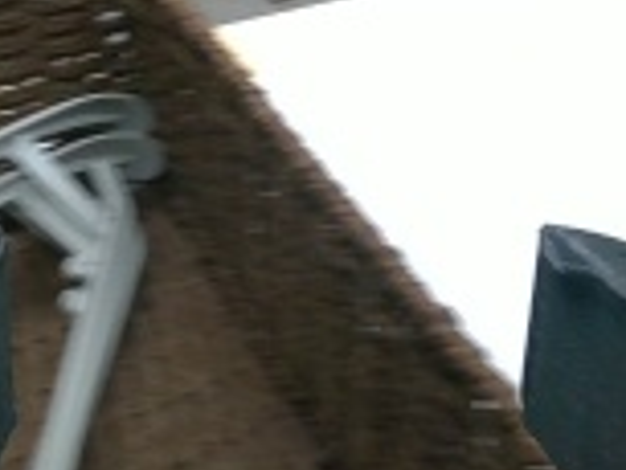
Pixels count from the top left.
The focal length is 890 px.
### Guess how far the spot at (132, 308) is from the lens. Answer in centimeters.
36.0

### how far away is the spot at (497, 112) from the camera in this shot
Answer in centimeters.
48.5

### How far is the spot at (87, 67) away from the spot at (128, 202), in centimeters?
6.2

### What depth does the camera see the spot at (87, 67) at, in centimeters?
37.3

### Can you tell how far the spot at (96, 210) is from the camera, in centimeters?
35.4

